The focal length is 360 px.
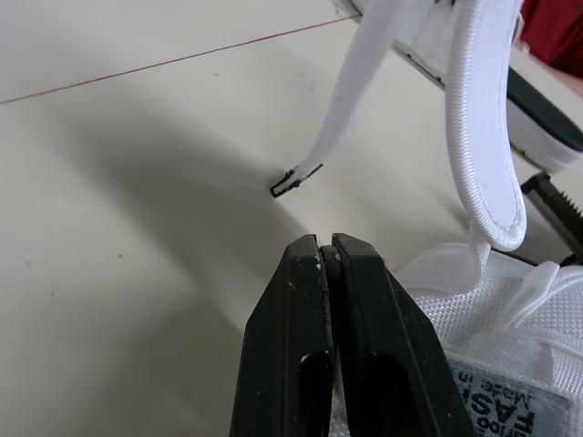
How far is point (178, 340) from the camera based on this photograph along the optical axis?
0.103 m

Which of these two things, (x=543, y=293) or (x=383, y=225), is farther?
(x=383, y=225)

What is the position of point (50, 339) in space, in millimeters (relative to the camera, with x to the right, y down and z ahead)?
(-61, 30, 89)

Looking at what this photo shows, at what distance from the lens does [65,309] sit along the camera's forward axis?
0.095 m

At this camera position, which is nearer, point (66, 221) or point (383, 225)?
point (66, 221)

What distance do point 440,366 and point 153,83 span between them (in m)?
0.157

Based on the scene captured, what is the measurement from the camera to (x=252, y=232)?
0.136 m

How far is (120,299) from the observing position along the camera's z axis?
10.2cm

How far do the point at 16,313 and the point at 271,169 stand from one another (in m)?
0.102

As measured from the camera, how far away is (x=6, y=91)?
4.95 inches

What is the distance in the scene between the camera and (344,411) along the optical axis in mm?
67

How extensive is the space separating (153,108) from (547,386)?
0.157 meters

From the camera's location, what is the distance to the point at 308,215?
15.1cm

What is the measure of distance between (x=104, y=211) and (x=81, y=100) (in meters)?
0.053

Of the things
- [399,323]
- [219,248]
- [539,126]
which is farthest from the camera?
[539,126]

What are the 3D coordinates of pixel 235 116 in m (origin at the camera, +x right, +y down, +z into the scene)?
(-0.027, -0.048, 0.168)

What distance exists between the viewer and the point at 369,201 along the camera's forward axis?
0.172 m

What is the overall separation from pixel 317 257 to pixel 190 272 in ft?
0.179

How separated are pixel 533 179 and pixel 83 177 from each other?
214 millimetres

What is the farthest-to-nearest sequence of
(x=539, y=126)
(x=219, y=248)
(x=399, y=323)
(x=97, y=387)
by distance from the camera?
(x=539, y=126)
(x=219, y=248)
(x=97, y=387)
(x=399, y=323)

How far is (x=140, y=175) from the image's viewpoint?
129 millimetres

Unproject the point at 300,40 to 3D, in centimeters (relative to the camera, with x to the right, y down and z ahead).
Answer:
(0.4, -11.9, 23.9)

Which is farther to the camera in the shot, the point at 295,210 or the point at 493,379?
the point at 295,210
